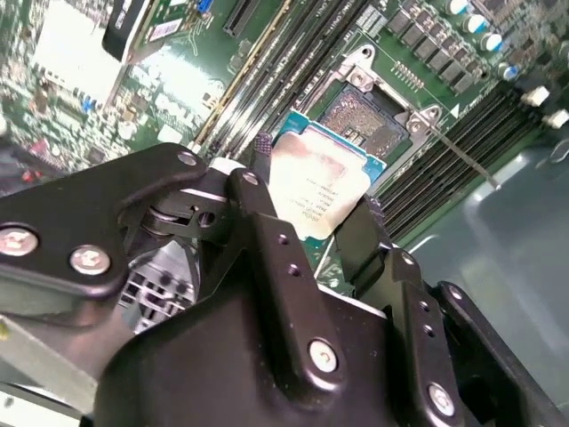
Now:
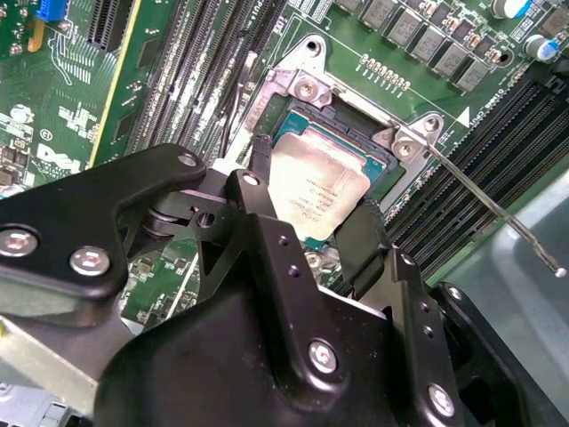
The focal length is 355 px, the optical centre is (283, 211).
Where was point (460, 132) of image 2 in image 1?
[451, 120]
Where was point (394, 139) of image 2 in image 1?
[408, 119]
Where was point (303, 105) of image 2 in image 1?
[354, 89]
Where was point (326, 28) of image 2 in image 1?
[377, 41]
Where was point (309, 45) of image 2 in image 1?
[364, 51]
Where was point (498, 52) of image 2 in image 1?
[480, 71]
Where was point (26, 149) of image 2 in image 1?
[148, 96]
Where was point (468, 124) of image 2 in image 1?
[457, 116]
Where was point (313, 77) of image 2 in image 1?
[364, 71]
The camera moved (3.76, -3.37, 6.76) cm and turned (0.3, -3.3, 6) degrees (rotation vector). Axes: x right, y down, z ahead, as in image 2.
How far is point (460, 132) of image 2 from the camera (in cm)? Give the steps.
Same point in image 1: (451, 120)
Lens distortion: small
Without the rotation = (451, 120) rotated by (-0.3, 3.3, -6) degrees = (466, 101)
Disparity in y = 101 - 132 = -31 px
Pixels from centre = 101 - 211 = -110 px
Depth = (focal length * move down - pixels from centre * move ahead) / disparity = (355 * (-3.37) - (-110) * 6.76) / (-31) = (-1196.35 - (-743.6)) / (-31) = -452.75 / (-31) = 14.6 cm
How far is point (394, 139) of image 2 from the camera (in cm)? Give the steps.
Same point in image 1: (408, 119)
Lens distortion: small
Without the rotation = (408, 119) rotated by (-0.3, 3.3, -6) degrees = (421, 105)
Disparity in y = 105 - 139 = -34 px
Pixels from centre = 105 - 211 = -106 px
Depth = (focal length * move down - pixels from centre * move ahead) / disparity = (355 * (-3.37) - (-106) * 6.76) / (-34) = (-1196.35 - (-716.56)) / (-34) = -479.79 / (-34) = 14.1 cm
